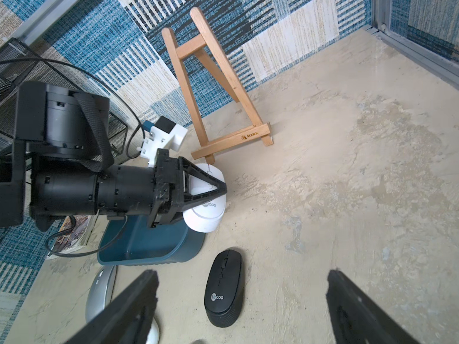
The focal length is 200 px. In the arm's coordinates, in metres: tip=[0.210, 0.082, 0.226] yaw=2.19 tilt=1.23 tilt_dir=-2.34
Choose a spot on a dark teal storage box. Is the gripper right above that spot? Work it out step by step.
Dark teal storage box: at (149, 243)
Going straight down, the gripper lands at: (323, 328)
Error right in the image ≈ -0.344 m
Error up in the image ≈ 0.155 m
Image right, in the arm's axes = (cos(yaw), sin(yaw)) = (cos(2.19), sin(2.19)) = (-0.580, 0.814)
Image up, in the arm's axes = (-sin(yaw), cos(yaw)) = (-0.814, -0.580)
Move = error right · image right + error up · image up = -0.344 · (-0.580, 0.814) + 0.155 · (-0.814, -0.580) = (0.073, -0.370) m
Target = tip + move = (0.210, 0.082) + (0.073, -0.370) = (0.283, -0.288) m
Distance to move = √(0.073² + (-0.370)²) = 0.377 m
Lined up (within 0.02 m)? 0.377 ≥ 0.02, so no
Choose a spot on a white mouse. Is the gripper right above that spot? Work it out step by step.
White mouse: at (207, 207)
Going straight down, the gripper lands at: (323, 328)
Error right in the image ≈ -0.113 m
Error up in the image ≈ 0.129 m
Image right, in the arm's axes = (cos(yaw), sin(yaw)) = (cos(2.19), sin(2.19)) = (-0.580, 0.814)
Image up, in the arm's axes = (-sin(yaw), cos(yaw)) = (-0.814, -0.580)
Move = error right · image right + error up · image up = -0.113 · (-0.580, 0.814) + 0.129 · (-0.814, -0.580) = (-0.039, -0.167) m
Target = tip + move = (0.210, 0.082) + (-0.039, -0.167) = (0.171, -0.085) m
Distance to move = √((-0.039)² + (-0.167)²) = 0.171 m
Lined up (within 0.02 m)? 0.171 ≥ 0.02, so no
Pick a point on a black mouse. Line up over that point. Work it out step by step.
Black mouse: at (224, 285)
Going straight down, the gripper lands at: (323, 328)
Error right in the image ≈ -0.126 m
Error up in the image ≈ 0.049 m
Image right, in the arm's axes = (cos(yaw), sin(yaw)) = (cos(2.19), sin(2.19)) = (-0.580, 0.814)
Image up, in the arm's axes = (-sin(yaw), cos(yaw)) = (-0.814, -0.580)
Move = error right · image right + error up · image up = -0.126 · (-0.580, 0.814) + 0.049 · (-0.814, -0.580) = (0.033, -0.131) m
Target = tip + move = (0.210, 0.082) + (0.033, -0.131) = (0.243, -0.049) m
Distance to move = √(0.033² + (-0.131)²) = 0.135 m
Lined up already (within 0.02 m)? 0.135 ≥ 0.02, so no
